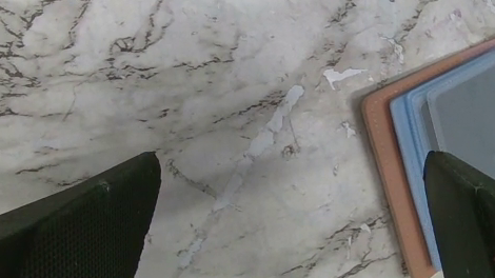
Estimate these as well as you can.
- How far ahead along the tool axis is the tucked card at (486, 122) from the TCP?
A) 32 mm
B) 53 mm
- B
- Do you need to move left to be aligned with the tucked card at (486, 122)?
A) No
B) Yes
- A
